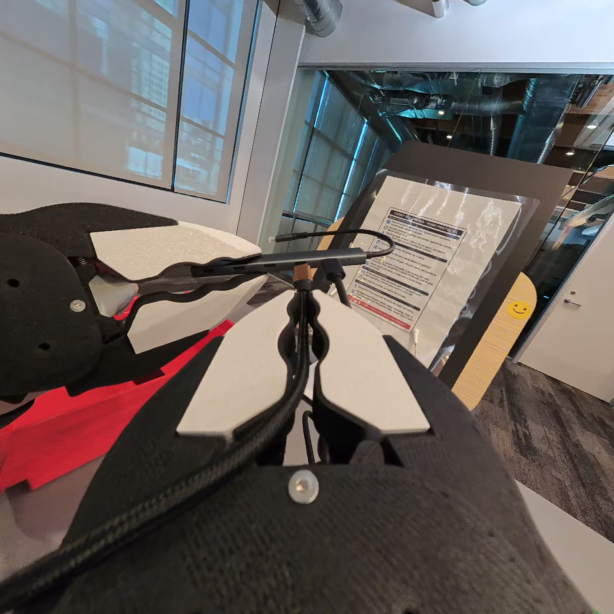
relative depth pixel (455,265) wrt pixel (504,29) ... -1.54 metres.
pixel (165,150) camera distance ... 2.57 metres.
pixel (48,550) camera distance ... 0.23 metres.
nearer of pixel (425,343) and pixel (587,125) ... Pixel (425,343).
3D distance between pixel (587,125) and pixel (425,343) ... 3.75 metres.
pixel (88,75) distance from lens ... 1.96 metres.
